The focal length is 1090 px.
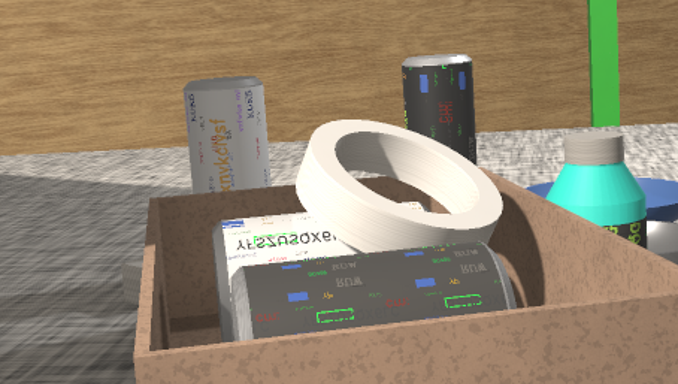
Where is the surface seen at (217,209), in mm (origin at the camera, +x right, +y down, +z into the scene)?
(-71, 10, 639)

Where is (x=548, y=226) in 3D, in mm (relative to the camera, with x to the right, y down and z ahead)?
(103, 17, 535)

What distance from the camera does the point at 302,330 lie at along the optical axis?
0.416 metres

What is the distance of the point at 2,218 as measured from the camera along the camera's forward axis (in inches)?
40.55

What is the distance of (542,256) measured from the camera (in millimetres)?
549

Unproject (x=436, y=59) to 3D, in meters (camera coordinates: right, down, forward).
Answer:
(0.072, -0.097, 0.798)

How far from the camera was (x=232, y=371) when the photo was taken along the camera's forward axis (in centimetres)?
35.0

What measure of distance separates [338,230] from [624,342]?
6.79 inches

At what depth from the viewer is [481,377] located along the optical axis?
0.364 m

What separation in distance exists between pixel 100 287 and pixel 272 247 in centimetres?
26.0

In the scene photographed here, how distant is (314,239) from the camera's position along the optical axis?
0.526 metres

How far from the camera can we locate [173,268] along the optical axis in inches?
25.24

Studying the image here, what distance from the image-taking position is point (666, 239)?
704mm

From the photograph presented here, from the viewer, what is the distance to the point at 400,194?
0.655 meters
